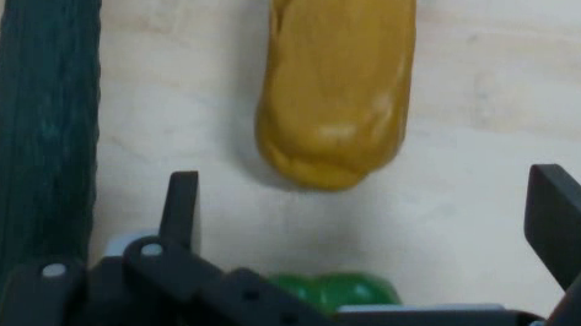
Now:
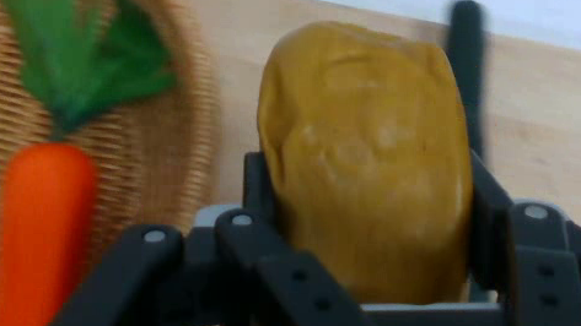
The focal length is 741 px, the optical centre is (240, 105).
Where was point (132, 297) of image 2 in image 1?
on the gripper
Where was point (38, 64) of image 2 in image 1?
out of view
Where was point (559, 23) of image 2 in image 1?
out of view
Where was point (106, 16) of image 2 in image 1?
out of view
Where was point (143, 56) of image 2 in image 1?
out of view
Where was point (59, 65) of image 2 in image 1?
out of view
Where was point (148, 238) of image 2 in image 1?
on the gripper
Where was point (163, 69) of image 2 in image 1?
out of view
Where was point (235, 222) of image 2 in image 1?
on the gripper
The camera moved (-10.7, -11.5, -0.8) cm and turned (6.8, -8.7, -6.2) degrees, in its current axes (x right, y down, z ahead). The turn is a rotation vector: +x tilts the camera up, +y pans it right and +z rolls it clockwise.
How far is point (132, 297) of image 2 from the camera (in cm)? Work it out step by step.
Same point in image 1: it moves with the camera, so can't triangulate
Depth by eye ≈ 12.2 cm
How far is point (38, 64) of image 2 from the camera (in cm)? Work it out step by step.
Same point in image 1: out of view, so can't triangulate
Depth by eye ≈ 37.4 cm
